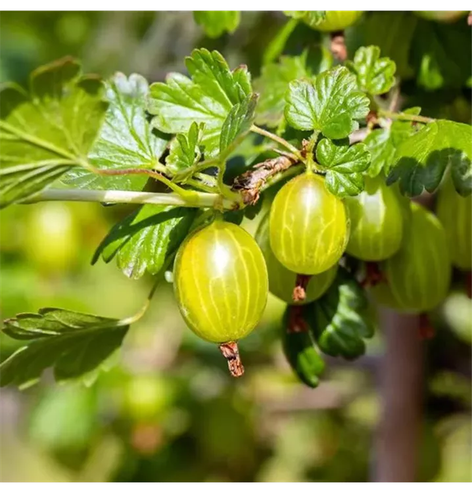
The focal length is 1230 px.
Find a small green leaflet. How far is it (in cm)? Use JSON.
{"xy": [122, 139], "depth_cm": 24.2}
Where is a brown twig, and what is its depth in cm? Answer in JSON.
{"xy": [259, 177], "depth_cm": 22.1}
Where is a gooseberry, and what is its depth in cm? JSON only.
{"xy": [221, 282], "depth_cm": 21.2}
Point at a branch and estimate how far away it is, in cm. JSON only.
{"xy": [135, 198], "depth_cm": 21.5}
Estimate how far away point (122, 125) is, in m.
0.246
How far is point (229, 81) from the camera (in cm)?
23.4
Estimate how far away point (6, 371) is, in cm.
24.9
